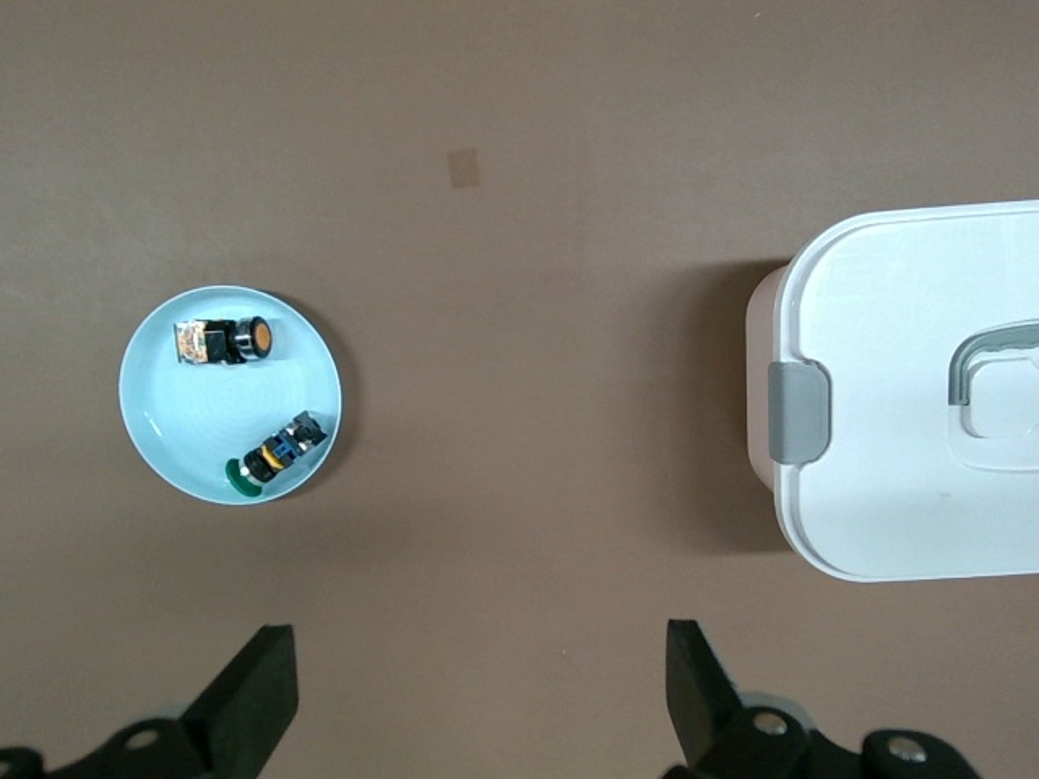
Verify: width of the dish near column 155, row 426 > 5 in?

yes

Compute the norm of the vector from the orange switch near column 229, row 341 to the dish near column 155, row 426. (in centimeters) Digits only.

11.1

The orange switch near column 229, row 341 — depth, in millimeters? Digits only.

505

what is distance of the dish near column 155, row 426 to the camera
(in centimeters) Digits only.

53.8

